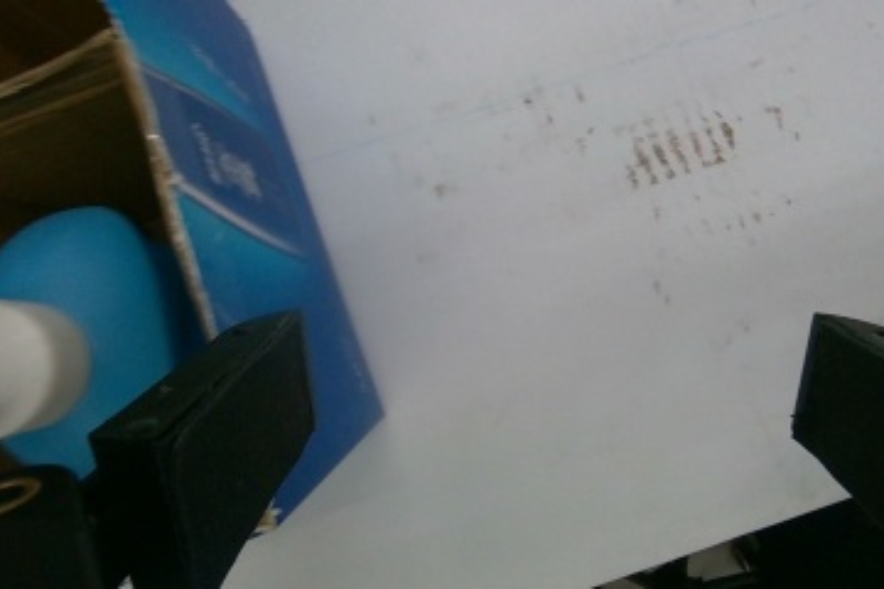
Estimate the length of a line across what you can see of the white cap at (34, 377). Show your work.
Actual span ~ 3.1 cm
Opposite edges: (34, 303), (34, 428)
Span in the image = 428 - 303 = 125 px
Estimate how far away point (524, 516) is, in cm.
32.0
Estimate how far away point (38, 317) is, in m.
0.130
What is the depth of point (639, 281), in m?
0.324
